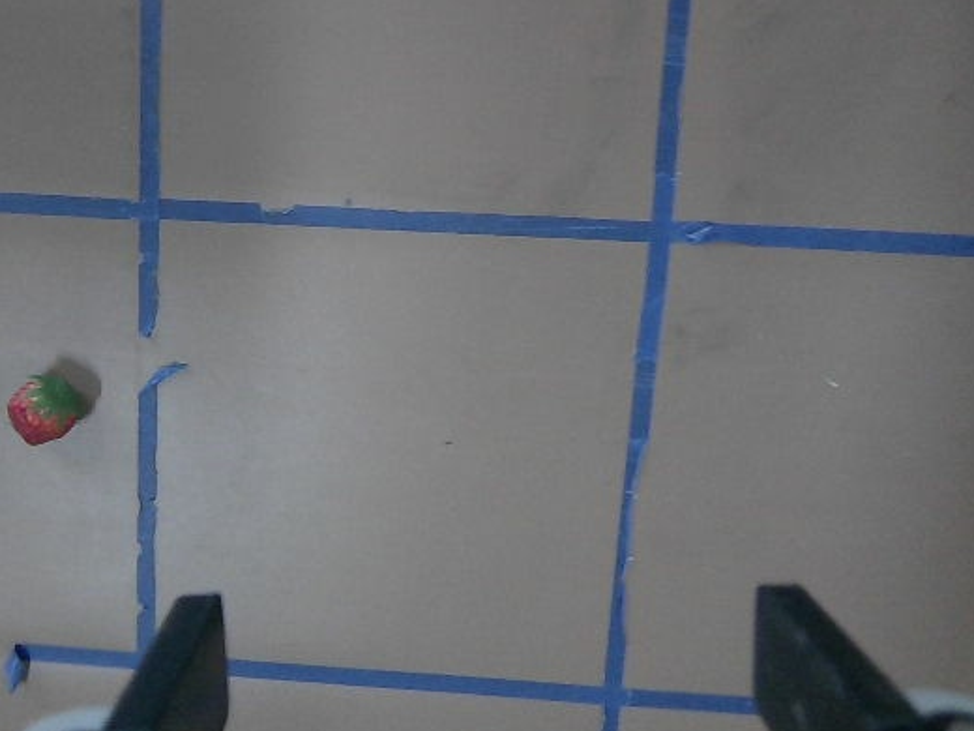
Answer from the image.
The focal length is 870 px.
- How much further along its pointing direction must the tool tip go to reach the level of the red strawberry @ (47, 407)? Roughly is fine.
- about 25 cm
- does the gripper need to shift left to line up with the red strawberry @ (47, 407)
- yep
